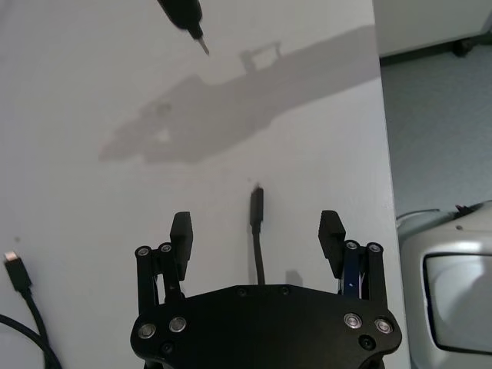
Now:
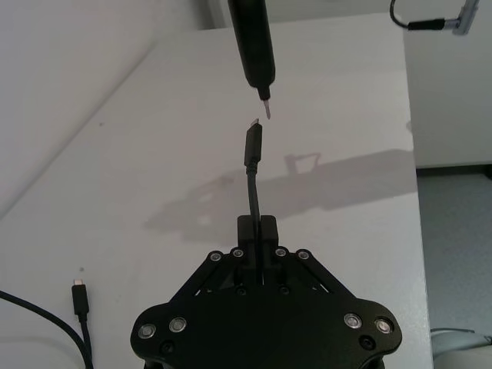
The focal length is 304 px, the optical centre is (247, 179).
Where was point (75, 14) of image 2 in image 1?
out of view
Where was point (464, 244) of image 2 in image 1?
[432, 129]
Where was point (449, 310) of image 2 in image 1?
[419, 193]
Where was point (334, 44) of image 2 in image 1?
out of view
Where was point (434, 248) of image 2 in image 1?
[404, 138]
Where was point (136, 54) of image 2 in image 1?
out of view
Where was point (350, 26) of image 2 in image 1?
out of view
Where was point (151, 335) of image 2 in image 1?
on the gripper
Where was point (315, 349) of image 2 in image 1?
on the gripper
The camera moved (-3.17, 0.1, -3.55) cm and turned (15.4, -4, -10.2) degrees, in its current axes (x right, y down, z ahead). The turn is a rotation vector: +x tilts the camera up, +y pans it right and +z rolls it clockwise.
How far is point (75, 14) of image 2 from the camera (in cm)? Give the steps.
Match in image 1: out of view, so can't triangulate
Depth by eye: about 46.3 cm
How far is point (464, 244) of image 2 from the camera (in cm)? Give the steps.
Match in image 1: (432, 129)
Lens distortion: small
Without the rotation = (432, 129) rotated by (-15.4, 4, 10.2) degrees = (463, 248)
Shift in y = 248 - 244 = 4 px, too small to triangulate
Depth by eye: about 96.9 cm
